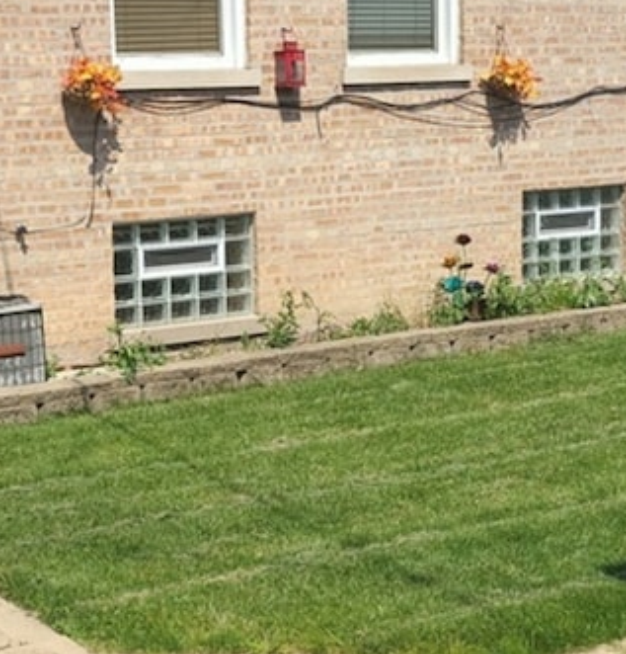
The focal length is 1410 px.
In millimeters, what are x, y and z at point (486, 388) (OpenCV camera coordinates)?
(1088, 382, 8938)

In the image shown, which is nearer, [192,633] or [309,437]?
[192,633]

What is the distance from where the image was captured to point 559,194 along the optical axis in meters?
11.6

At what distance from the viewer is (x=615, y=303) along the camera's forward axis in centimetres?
1143

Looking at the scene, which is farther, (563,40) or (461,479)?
(563,40)

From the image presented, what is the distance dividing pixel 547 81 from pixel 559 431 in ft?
13.8

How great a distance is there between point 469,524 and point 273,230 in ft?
13.9

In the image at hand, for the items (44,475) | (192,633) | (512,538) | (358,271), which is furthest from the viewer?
(358,271)

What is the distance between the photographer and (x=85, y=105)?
9086 millimetres

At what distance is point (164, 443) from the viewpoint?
7711mm

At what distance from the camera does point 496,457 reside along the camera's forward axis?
7.31m

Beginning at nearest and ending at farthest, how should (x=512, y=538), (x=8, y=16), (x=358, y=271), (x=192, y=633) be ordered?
(x=192, y=633)
(x=512, y=538)
(x=8, y=16)
(x=358, y=271)

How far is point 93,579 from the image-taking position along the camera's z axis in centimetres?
557

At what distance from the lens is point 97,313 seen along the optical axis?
30.9 ft

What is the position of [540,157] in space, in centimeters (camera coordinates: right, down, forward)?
(180, -135, 1125)

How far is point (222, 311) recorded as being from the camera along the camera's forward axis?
1009cm

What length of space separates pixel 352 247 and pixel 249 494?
3.98 meters

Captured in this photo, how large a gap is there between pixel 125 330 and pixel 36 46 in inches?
79.1

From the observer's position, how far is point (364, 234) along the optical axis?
10453mm

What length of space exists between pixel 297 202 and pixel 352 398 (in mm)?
1952

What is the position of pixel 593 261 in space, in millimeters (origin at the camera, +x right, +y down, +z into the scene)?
(2338, -547, 11897)

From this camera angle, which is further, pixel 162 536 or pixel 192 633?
pixel 162 536

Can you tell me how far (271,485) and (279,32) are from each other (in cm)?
406
